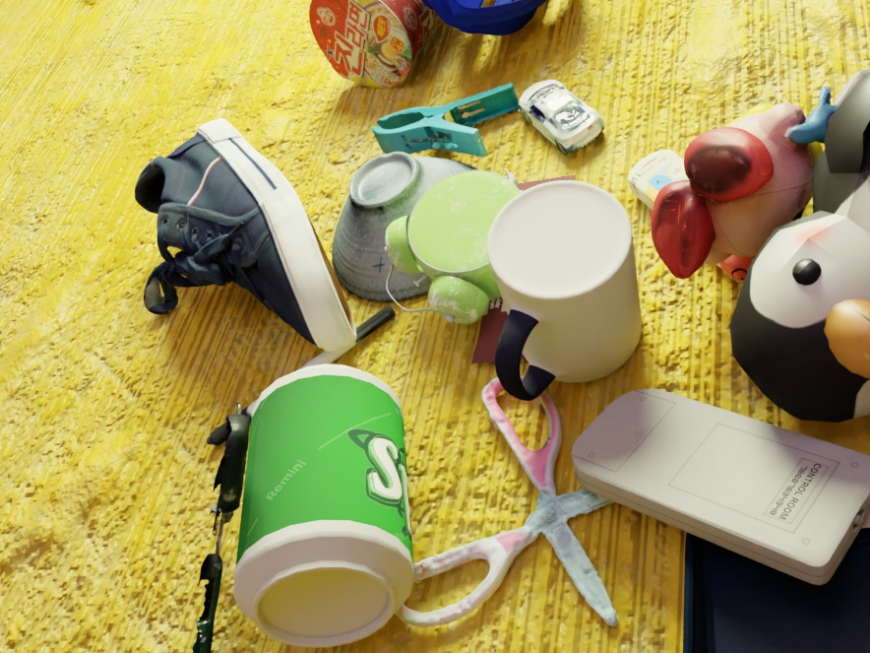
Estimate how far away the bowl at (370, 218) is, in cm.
65.8
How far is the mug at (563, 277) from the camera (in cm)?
51.5
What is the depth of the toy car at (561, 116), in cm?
68.9
